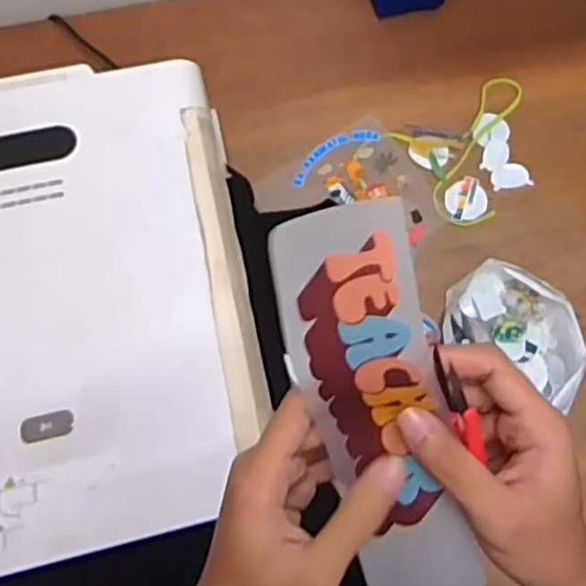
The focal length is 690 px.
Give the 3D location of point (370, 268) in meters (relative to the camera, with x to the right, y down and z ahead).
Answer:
(0.034, -0.011, 0.297)

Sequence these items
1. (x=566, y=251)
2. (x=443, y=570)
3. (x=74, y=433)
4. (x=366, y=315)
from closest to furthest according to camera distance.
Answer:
(x=366, y=315), (x=443, y=570), (x=74, y=433), (x=566, y=251)

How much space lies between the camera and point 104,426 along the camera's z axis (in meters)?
0.694

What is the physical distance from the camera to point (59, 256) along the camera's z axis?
0.734 m

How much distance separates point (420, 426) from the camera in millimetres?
312

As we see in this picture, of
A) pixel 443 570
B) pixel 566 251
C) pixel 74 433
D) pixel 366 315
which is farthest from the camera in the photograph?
pixel 566 251

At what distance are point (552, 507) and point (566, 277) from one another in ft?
2.090

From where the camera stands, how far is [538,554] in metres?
0.310

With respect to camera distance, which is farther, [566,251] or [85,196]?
[566,251]

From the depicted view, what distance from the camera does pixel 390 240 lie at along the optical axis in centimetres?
29.4

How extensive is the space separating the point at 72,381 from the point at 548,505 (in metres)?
0.513

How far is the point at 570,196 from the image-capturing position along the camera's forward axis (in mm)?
917

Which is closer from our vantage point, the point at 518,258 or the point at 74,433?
the point at 74,433

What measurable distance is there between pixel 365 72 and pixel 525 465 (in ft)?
2.667

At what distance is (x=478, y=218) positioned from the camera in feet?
3.004

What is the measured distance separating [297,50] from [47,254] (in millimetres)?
509

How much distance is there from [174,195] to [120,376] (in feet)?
0.640

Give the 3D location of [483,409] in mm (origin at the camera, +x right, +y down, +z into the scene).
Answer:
(92, 56, 327)

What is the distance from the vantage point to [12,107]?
0.805 metres

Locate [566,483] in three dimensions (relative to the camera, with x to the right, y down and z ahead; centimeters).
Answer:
(12.5, 8.6, 30.7)

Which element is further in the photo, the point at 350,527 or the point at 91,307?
the point at 91,307

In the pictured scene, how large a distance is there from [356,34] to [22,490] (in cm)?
75.8

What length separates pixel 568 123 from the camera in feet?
3.118
